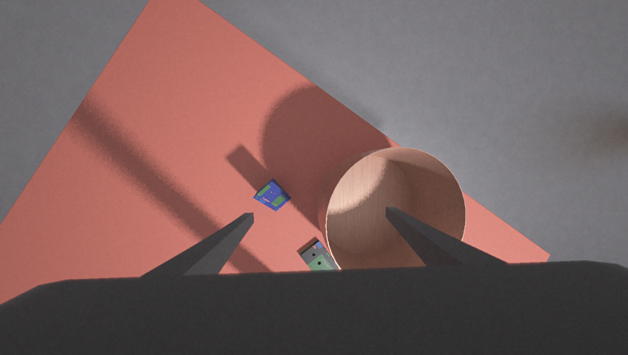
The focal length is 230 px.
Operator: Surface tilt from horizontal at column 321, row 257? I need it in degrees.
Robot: 0
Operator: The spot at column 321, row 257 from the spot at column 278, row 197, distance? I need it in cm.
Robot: 17
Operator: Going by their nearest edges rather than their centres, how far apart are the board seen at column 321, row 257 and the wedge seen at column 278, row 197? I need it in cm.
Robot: 10
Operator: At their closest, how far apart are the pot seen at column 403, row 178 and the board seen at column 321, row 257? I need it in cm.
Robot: 2
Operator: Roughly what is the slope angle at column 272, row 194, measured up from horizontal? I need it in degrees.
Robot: 55
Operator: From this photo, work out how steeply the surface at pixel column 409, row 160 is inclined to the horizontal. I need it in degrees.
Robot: 86
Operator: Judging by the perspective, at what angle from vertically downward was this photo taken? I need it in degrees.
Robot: 10
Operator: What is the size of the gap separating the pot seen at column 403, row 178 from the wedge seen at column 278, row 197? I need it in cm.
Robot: 5
